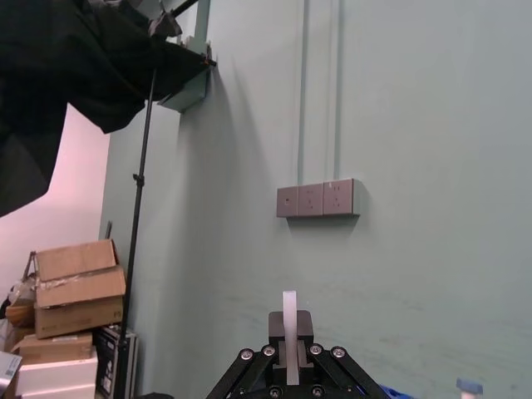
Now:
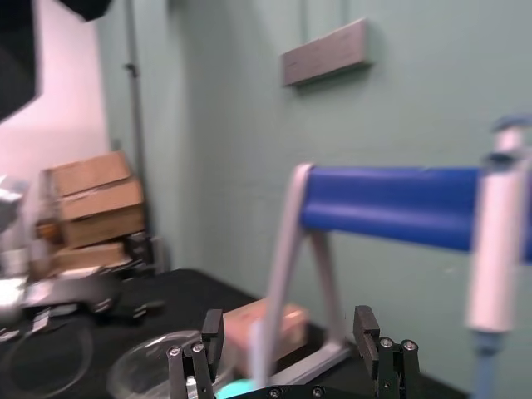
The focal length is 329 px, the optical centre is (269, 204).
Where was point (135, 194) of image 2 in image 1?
[119, 284]
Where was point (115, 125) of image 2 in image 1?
[113, 209]
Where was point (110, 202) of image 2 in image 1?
[90, 291]
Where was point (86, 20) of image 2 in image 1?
[104, 132]
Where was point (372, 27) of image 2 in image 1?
[360, 186]
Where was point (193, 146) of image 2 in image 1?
[184, 248]
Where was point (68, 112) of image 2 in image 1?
[69, 191]
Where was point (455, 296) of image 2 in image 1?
out of view
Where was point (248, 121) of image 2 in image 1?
[240, 239]
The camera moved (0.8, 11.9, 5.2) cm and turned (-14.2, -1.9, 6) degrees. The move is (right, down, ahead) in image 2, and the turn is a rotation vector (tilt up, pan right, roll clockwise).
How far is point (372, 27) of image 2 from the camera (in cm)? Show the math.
In image 1: (360, 186)
Lens distortion: small
With the camera's turn undone = (360, 186) rotated by (14.2, 1.9, -6) degrees = (370, 90)
Disparity in y = 90 - 27 = 63 px
Pixels from centre = 90 - 204 = -114 px
Depth = (focal length × move down - pixels from centre × move ahead) / disparity = (329 × 11.9 - (-114) × 5.2) / 63 = (3915.1 - (-592.8)) / 63 = 4507.9 / 63 = 71.6 cm
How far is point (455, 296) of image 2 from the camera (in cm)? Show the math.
In image 1: out of view, so can't triangulate
Depth ≈ 63.9 cm
